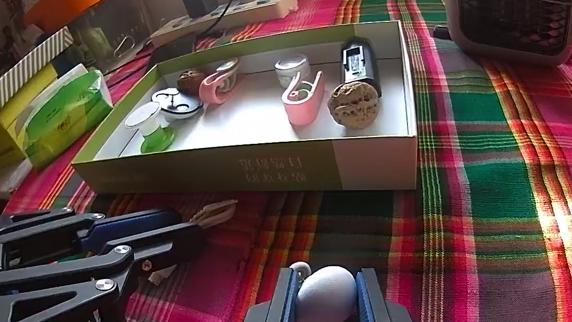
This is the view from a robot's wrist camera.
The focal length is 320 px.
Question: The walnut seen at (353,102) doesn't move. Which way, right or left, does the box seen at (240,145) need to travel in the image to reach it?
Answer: Right.

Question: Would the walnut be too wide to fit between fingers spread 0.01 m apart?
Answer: Yes.

